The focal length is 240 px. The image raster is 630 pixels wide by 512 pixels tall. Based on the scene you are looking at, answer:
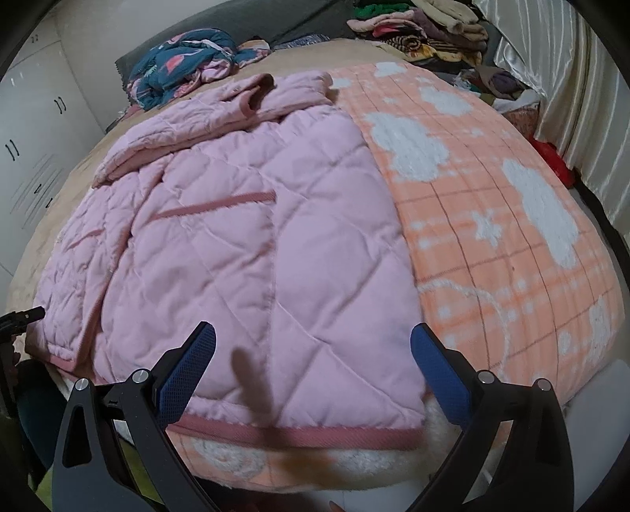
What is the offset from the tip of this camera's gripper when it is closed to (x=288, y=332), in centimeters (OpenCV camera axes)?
(-1.6, 0.5, 0.5)

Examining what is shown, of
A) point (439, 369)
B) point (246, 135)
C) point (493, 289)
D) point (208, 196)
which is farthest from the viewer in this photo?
point (246, 135)

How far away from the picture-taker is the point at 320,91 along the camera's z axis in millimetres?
321

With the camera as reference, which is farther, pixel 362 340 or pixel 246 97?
pixel 246 97

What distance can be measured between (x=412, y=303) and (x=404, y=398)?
55 mm

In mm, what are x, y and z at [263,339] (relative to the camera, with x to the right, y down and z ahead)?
(-30, 47, 136)

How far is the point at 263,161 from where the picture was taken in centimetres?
23.0

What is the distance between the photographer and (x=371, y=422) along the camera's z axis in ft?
0.336

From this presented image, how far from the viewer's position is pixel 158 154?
327mm

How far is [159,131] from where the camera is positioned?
0.312 meters

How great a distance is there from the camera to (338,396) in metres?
0.111

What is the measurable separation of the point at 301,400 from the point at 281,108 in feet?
1.133

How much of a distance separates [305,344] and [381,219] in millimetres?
99

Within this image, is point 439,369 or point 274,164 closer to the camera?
point 439,369

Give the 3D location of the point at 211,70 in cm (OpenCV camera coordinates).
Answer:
(-49.8, -92.2, 83.4)

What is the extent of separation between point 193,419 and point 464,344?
18.9 centimetres

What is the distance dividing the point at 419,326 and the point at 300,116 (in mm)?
293

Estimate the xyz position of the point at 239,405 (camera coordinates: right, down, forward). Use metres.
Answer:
(-0.044, 0.087, 0.121)

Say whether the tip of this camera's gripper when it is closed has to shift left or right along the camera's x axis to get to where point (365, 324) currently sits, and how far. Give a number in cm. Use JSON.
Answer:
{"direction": "right", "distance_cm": 2.6}

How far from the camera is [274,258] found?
0.537 ft

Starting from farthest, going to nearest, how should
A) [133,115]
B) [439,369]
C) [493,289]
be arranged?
1. [133,115]
2. [493,289]
3. [439,369]

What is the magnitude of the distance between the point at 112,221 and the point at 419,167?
0.380 meters

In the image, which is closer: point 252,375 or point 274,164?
point 252,375

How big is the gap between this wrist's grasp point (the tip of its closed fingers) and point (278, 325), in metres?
0.024

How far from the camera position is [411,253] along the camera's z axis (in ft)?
0.581

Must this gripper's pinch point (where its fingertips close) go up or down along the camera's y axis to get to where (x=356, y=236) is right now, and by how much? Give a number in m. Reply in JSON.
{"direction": "up", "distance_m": 0.051}

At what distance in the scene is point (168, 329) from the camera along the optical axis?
0.143 metres
